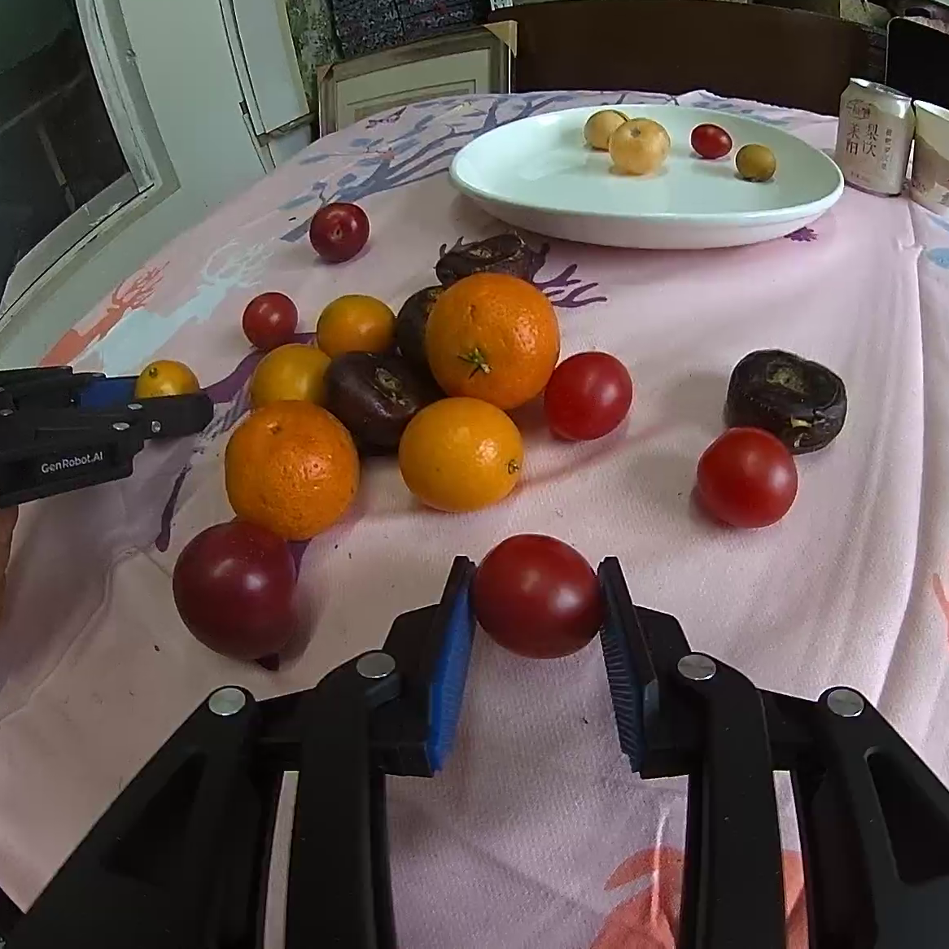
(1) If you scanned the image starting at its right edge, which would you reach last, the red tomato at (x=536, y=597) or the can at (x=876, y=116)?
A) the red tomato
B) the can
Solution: A) the red tomato
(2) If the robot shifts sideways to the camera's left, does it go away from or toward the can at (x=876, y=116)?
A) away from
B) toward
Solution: A) away from
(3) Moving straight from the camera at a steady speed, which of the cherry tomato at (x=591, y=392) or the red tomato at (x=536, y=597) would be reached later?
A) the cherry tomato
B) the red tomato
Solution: A) the cherry tomato
